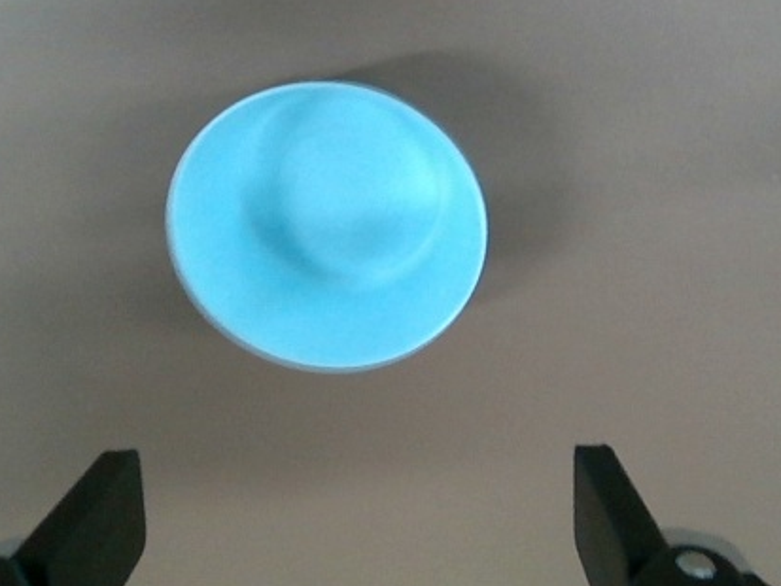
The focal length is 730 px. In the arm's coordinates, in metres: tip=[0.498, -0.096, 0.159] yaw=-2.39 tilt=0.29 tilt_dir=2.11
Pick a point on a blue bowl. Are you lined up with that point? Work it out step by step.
Blue bowl: pixel (329, 212)
Going straight down, the gripper lands at: (402, 179)
Offset right in the image ≈ -0.033 m
Offset up in the image ≈ -0.016 m
Image right, in the arm's axes = (cos(yaw), sin(yaw)) = (cos(-2.39), sin(-2.39)) = (-0.731, -0.683)
Image up, in the arm's axes = (-sin(yaw), cos(yaw)) = (0.683, -0.731)
Move = offset right × image right + offset up × image up = -0.033 × (-0.731, -0.683) + (-0.016) × (0.683, -0.731) = (0.013, 0.034) m
Goal = tip + move = (0.498, -0.096) + (0.013, 0.034) = (0.511, -0.062) m
Distance to move = √(0.013² + 0.034²) = 0.036 m
Lined up (within 0.02 m)? 0.036 ≥ 0.02, so no
